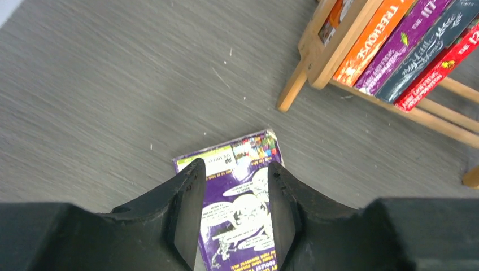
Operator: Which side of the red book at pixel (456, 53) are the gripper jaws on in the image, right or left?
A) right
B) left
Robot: B
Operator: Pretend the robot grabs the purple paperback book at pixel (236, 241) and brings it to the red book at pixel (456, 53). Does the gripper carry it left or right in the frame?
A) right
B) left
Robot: A
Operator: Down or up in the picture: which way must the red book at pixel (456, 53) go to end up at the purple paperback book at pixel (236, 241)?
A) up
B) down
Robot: B
